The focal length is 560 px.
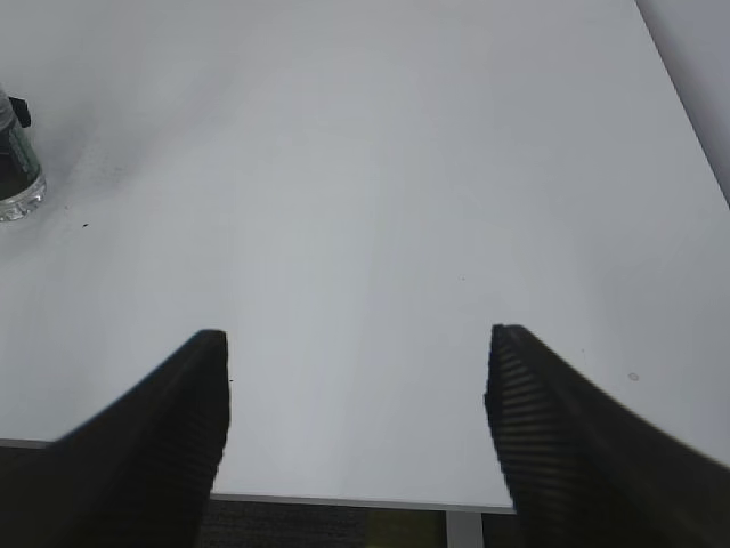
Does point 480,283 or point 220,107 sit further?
point 220,107

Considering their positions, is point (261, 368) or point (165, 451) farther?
point (261, 368)

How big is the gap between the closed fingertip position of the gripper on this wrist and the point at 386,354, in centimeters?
25.5

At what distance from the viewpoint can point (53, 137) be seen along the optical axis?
48.4cm

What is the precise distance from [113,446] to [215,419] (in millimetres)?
33

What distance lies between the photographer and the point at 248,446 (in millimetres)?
333

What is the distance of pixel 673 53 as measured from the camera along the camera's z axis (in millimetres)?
599

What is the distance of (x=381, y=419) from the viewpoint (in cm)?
34.6

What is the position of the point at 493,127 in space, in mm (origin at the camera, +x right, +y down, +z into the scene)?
(114, -114, 508)

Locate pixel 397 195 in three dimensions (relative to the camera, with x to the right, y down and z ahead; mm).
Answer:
(24, -47, 456)

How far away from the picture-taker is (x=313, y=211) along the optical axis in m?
0.443

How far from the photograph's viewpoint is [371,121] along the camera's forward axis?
50.9 cm

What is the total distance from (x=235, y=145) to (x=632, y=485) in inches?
18.10

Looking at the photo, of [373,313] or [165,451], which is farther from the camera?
[373,313]

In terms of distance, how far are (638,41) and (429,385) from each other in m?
0.456

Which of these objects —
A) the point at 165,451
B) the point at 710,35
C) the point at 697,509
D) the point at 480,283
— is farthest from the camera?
the point at 710,35

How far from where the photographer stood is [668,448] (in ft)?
0.246

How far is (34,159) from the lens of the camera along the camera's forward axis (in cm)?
42.2

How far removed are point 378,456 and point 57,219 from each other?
30.0cm

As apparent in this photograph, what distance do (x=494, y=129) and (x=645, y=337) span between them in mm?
221

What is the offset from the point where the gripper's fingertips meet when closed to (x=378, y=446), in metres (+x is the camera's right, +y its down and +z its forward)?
(0.007, 0.090, 0.215)

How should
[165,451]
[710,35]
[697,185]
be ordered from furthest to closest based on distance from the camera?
[710,35] > [697,185] > [165,451]

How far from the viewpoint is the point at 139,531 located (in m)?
0.075

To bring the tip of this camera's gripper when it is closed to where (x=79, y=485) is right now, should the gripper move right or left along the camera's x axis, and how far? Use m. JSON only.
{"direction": "left", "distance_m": 0.033}

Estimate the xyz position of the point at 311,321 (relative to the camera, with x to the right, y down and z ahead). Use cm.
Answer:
(-3.8, 4.7, 38.5)

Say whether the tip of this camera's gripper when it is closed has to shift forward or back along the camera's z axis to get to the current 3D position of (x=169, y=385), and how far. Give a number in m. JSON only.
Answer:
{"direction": "back", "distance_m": 0.028}

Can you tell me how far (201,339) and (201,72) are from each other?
490mm
